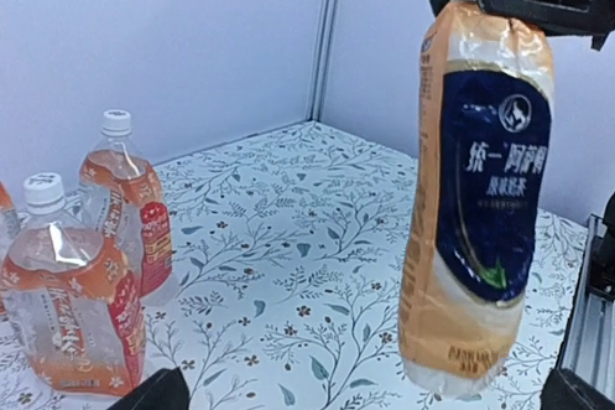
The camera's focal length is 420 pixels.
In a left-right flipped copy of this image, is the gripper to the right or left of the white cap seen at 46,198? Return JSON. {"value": "left"}
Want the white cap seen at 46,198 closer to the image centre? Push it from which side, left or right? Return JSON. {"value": "left"}
